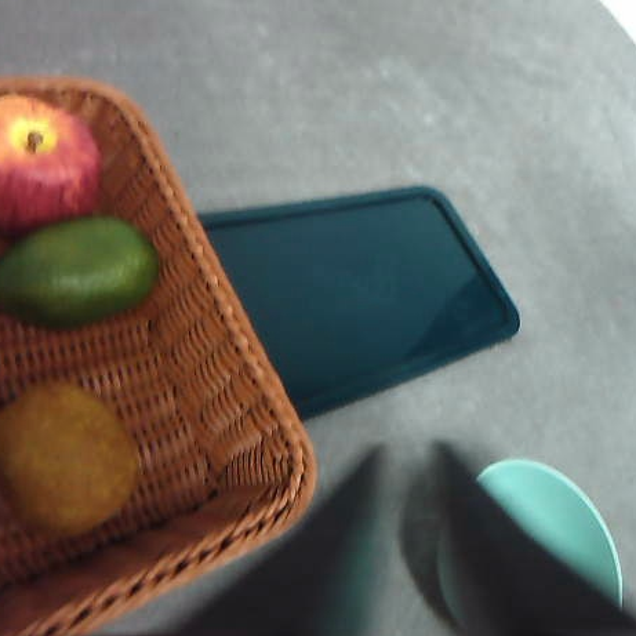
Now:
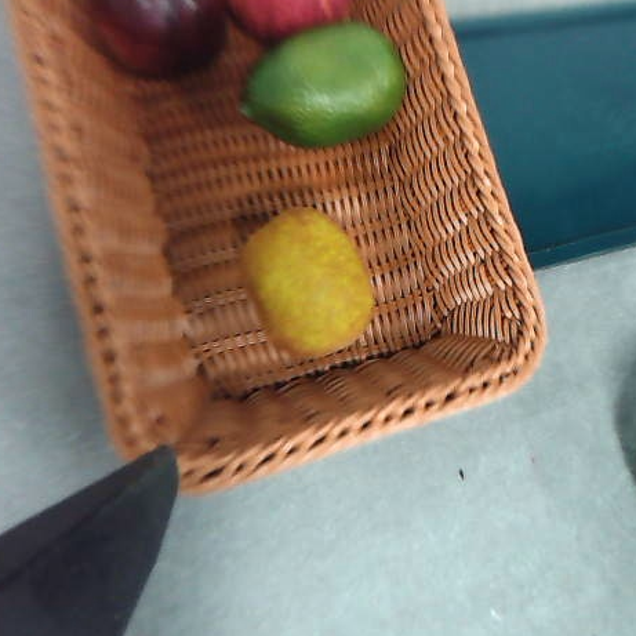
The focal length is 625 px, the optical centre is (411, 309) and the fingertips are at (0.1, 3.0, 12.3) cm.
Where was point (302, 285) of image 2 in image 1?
[54, 456]
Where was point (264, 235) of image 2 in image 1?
[9, 411]
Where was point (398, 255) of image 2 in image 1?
[164, 422]
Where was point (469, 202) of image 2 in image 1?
[230, 359]
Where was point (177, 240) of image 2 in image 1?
out of view
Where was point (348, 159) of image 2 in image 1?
[105, 337]
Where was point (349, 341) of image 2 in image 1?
[114, 511]
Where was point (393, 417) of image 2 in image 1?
[165, 574]
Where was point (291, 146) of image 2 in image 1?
[42, 331]
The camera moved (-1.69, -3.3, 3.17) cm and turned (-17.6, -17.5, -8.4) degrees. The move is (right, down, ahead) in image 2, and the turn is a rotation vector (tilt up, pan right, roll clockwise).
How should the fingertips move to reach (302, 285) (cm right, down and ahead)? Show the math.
Same point in image 1: (54, 456)
Lens distortion: small
Without the rotation = (54, 456) rotated by (17.6, 17.5, 8.4) degrees = (277, 221)
Parallax in y = 221 - 285 = -64 px
Pixels from centre = 221 - 309 = -88 px
Depth = (focal length * move down - pixels from centre * move ahead) / parallax = (625 * (-3.3) - (-88) * 3.17) / (-64) = (-2062.5 - (-278.96)) / (-64) = -1783.54 / (-64) = 27.9 cm
Right of the camera = (x - centre x) * depth / focal length = (302 - 411) * 27.9 / 625 = -4.9 cm
Down from the camera = (y - centre y) * depth / focal length = (285 - 309) * 27.9 / 625 = -1.1 cm
Offset = (right, down, depth) - fingertips = (-4.9, -1.1, 27.9) - (0.1, 3.0, 12.3) = (-5.0, -4.1, 15.6) cm
Is that point where the fingertips would close? no
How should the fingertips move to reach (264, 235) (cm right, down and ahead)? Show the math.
Same point in image 1: (9, 411)
Lens distortion: small
Without the rotation = (9, 411) rotated by (17.6, 17.5, 8.4) degrees = (243, 176)
Parallax in y = 176 - 235 = -59 px
Pixels from centre = 176 - 309 = -133 px
Depth = (focal length * move down - pixels from centre * move ahead) / parallax = (625 * (-3.3) - (-133) * 3.17) / (-59) = (-2062.5 - (-421.61)) / (-59) = -1640.89 / (-59) = 27.8 cm
Right of the camera = (x - centre x) * depth / focal length = (264 - 411) * 27.8 / 625 = -6.5 cm
Down from the camera = (y - centre y) * depth / focal length = (235 - 309) * 27.8 / 625 = -3.3 cm
Offset = (right, down, depth) - fingertips = (-6.5, -3.3, 27.8) - (0.1, 3.0, 12.3) = (-6.6, -6.3, 15.5) cm
Is that point where the fingertips would close? no
